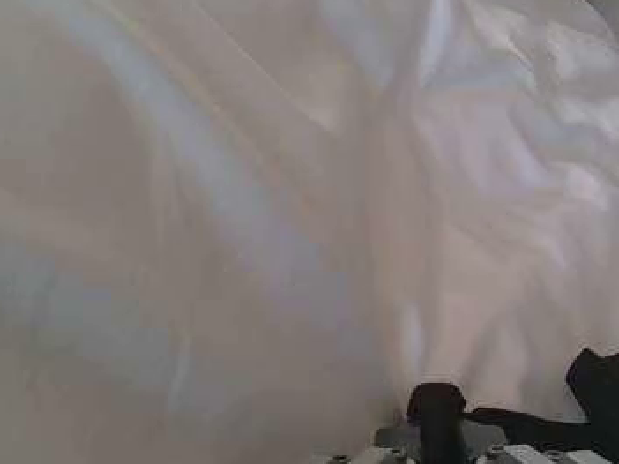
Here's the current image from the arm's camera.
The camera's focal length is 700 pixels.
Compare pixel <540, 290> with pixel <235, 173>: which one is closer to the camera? pixel <235, 173>
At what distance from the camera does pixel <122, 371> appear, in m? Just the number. 0.109
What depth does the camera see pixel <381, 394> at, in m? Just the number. 0.184
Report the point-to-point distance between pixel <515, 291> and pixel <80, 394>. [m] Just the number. 0.218
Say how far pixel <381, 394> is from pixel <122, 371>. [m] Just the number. 0.092
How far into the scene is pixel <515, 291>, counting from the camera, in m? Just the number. 0.283
